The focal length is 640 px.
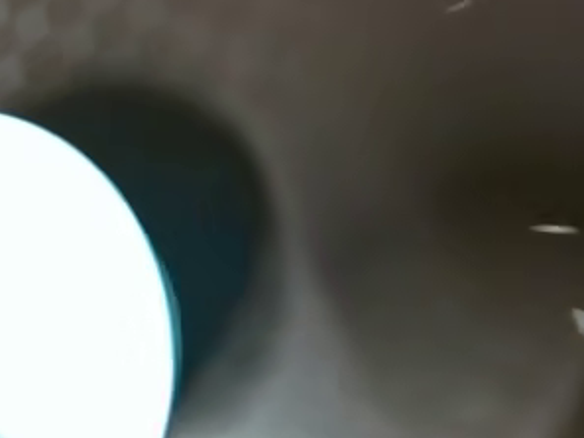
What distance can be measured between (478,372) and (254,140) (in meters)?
0.088

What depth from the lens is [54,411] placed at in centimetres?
18.5

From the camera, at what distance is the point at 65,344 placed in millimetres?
187

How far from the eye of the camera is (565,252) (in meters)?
0.176

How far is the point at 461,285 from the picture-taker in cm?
17.8

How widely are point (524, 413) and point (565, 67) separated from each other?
89 mm

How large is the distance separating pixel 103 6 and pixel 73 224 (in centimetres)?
7.0

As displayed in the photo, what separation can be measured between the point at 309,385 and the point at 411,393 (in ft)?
0.089

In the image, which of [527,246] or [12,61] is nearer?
[527,246]

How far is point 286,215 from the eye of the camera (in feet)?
0.609

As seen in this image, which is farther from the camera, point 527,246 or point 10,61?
point 10,61

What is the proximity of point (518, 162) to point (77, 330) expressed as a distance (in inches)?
5.21

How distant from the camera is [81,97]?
0.197 meters

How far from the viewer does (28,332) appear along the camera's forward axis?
18.8 cm

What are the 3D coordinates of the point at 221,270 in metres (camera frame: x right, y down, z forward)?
(-0.021, 0.015, 0.186)

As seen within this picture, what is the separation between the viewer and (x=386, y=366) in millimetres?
178

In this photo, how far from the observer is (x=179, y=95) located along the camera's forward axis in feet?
0.635

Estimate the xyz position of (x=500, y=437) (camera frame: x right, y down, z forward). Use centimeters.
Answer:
(5.3, 5.7, 17.2)

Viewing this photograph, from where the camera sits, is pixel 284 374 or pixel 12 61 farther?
pixel 12 61

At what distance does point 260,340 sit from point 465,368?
0.178 feet

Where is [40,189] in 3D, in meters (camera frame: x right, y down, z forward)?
(-0.075, -0.009, 0.182)
